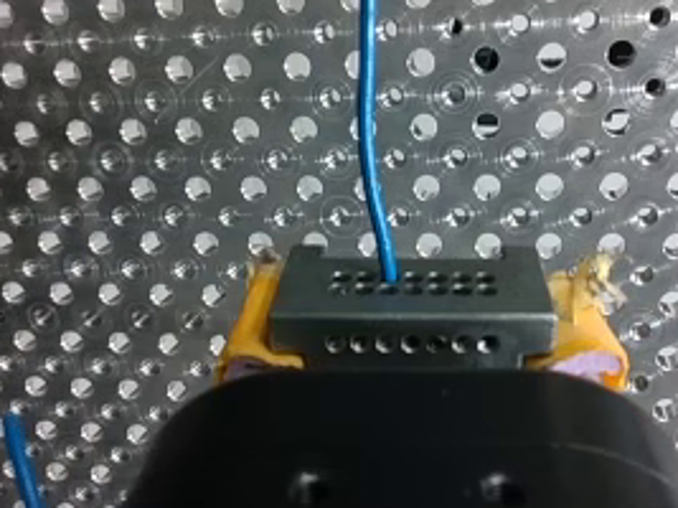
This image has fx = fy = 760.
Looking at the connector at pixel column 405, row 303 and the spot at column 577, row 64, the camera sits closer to the connector at pixel column 405, row 303.
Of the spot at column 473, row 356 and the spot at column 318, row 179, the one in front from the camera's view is the spot at column 473, row 356.
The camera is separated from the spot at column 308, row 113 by twenty-five centimetres.
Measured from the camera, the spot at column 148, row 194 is twenty-eight centimetres away.
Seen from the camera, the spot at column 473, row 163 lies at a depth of twenty-four centimetres.
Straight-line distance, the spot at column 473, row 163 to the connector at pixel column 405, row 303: fourteen centimetres.
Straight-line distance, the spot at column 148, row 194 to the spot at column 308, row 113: seven centimetres.
